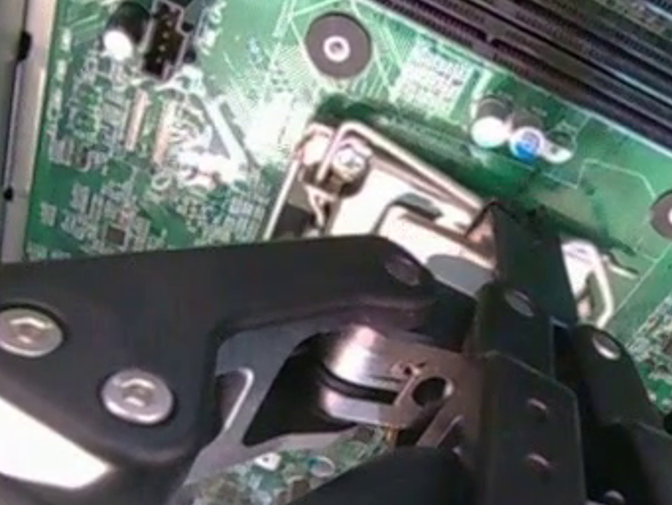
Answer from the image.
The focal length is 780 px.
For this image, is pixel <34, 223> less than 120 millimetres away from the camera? no
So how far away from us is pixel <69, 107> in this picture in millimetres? approx. 169 millimetres
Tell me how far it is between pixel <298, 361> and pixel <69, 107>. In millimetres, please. approx. 85 millimetres
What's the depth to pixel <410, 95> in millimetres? approx. 151 millimetres
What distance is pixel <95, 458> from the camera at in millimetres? approx. 70 millimetres
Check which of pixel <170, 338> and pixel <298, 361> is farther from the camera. pixel <298, 361>
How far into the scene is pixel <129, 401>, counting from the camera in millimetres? approx. 75 millimetres
